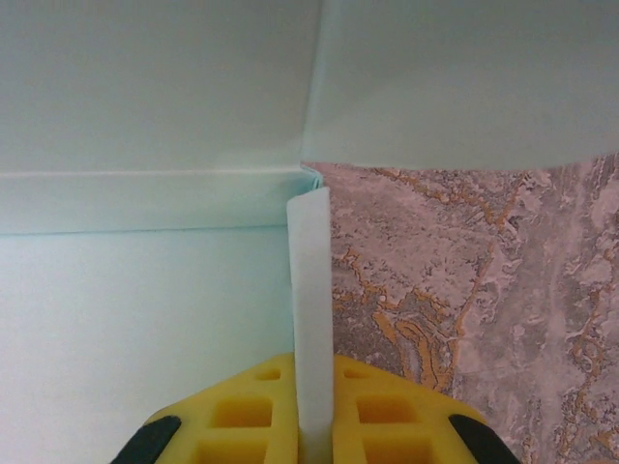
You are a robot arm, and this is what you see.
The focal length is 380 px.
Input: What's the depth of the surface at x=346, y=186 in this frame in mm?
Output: about 110mm
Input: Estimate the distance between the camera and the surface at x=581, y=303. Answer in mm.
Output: about 113mm
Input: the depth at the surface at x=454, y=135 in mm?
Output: about 109mm
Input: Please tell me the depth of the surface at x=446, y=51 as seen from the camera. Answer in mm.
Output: about 111mm
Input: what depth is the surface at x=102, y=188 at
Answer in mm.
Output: about 107mm
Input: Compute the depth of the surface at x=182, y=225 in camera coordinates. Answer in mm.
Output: about 115mm
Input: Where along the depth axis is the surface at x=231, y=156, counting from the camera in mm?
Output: about 113mm
